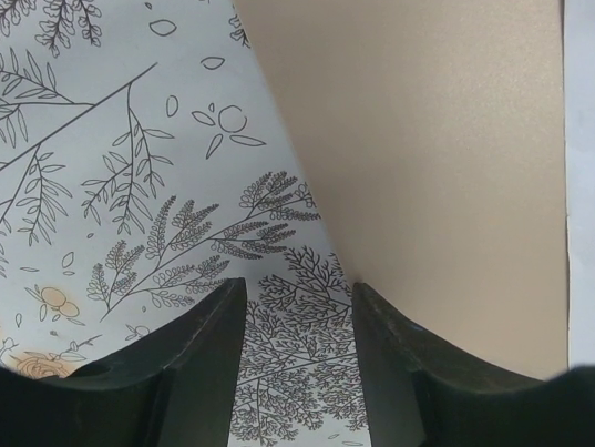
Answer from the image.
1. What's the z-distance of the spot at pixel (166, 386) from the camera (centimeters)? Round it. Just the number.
7
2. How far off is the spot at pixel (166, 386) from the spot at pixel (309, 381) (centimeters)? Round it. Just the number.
12
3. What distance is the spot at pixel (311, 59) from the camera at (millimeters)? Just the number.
115
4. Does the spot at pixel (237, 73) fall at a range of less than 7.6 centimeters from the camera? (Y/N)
N
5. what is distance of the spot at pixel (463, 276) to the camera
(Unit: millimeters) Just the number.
143
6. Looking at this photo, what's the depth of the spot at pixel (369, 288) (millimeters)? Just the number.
133
